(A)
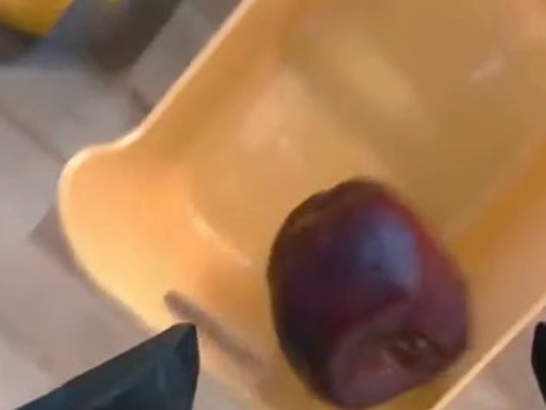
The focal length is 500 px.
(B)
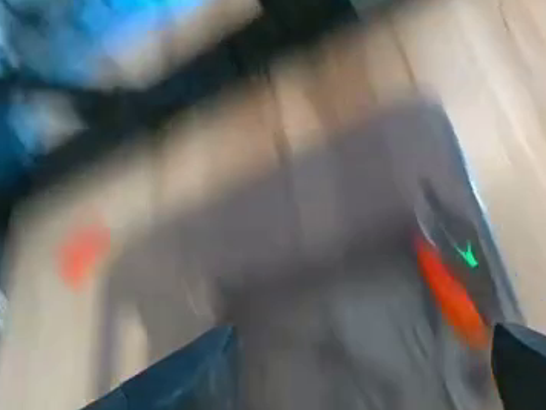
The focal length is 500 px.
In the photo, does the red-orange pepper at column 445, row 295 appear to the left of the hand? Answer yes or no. no
